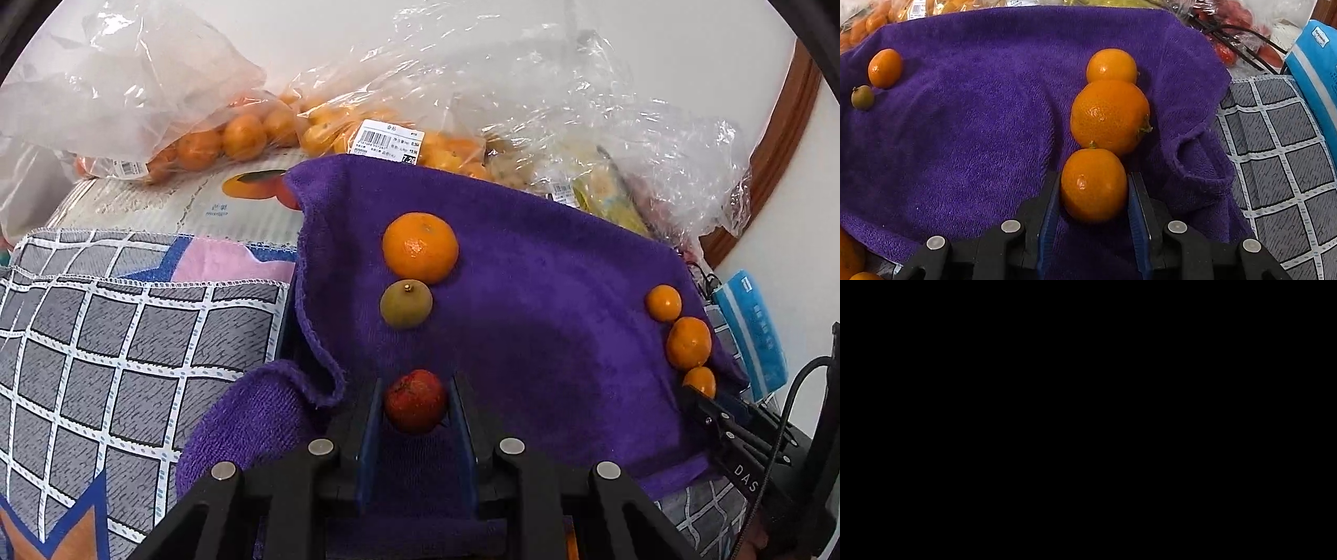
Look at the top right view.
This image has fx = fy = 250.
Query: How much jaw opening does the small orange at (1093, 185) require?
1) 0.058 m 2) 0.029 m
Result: 2)
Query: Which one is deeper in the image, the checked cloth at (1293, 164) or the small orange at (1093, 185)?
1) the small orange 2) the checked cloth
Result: 2)
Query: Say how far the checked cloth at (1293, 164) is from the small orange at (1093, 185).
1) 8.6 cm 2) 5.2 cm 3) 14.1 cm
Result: 3)
